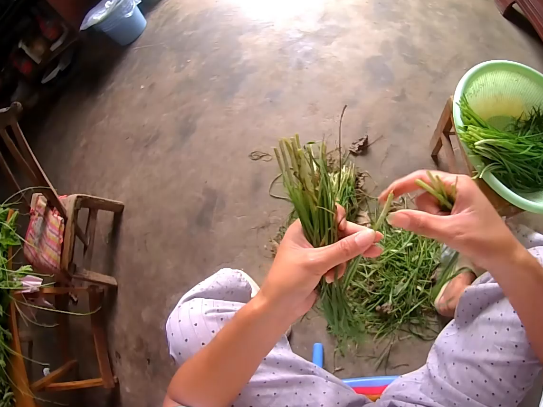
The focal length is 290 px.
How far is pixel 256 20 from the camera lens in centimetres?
110.8

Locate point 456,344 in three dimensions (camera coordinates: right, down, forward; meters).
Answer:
(0.309, 0.247, 0.388)

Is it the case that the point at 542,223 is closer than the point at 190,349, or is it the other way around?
the point at 190,349

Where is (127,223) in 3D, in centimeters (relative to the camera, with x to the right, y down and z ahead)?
(-57.6, 7.2, 106.2)

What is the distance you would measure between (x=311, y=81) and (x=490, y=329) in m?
0.90

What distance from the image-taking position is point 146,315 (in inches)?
37.54

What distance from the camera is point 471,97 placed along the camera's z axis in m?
0.47

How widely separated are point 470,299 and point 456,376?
0.450 ft

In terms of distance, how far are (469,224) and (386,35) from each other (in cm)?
101.7

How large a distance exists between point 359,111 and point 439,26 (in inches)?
22.27

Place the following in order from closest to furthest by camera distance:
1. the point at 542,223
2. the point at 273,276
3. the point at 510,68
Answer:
the point at 273,276, the point at 510,68, the point at 542,223

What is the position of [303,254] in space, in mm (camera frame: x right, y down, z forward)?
(28, 46, 257)

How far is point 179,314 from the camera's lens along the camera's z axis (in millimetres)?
395

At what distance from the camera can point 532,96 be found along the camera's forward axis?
1.375ft

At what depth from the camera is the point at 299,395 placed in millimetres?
395

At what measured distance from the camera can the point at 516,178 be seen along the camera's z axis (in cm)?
41.3

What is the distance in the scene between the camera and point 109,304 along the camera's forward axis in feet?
3.35

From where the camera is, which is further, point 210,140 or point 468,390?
point 210,140

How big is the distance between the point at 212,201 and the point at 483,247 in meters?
0.85

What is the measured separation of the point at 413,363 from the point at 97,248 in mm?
1263

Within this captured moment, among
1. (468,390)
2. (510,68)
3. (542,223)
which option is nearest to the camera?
(468,390)

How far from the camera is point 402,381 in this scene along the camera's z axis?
43.1 cm
